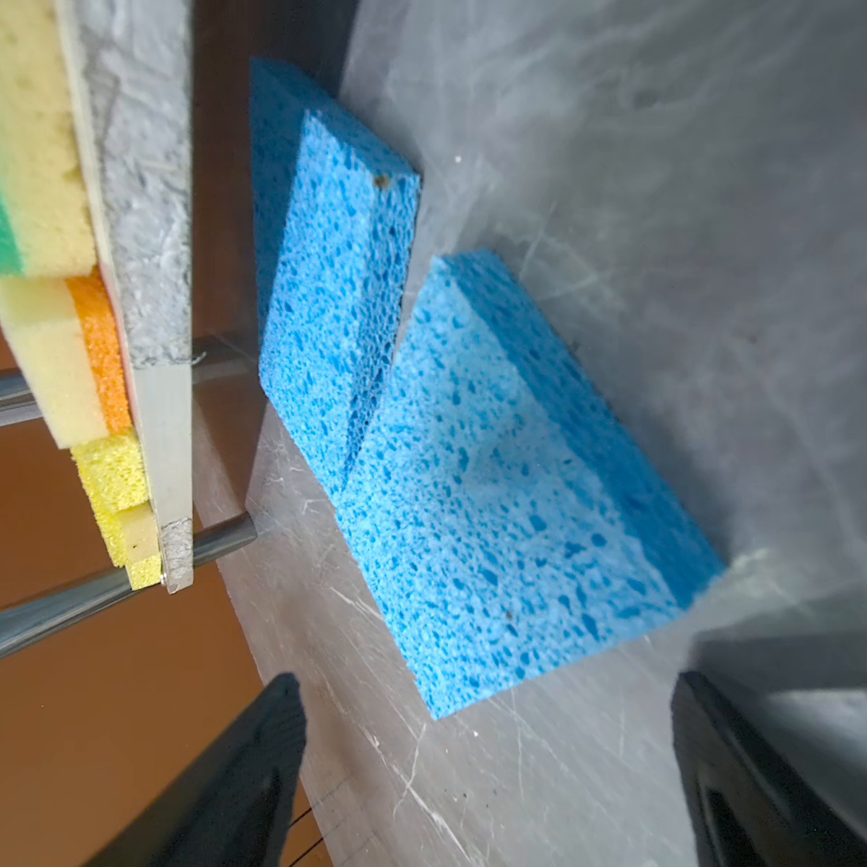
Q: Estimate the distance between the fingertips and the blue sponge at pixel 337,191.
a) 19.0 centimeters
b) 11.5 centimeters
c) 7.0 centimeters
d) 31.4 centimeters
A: b)
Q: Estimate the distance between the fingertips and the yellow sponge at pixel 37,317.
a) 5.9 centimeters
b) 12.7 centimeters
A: b)
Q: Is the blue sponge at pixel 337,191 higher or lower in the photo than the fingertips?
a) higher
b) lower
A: a)
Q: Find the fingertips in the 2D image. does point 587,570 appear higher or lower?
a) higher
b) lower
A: a)
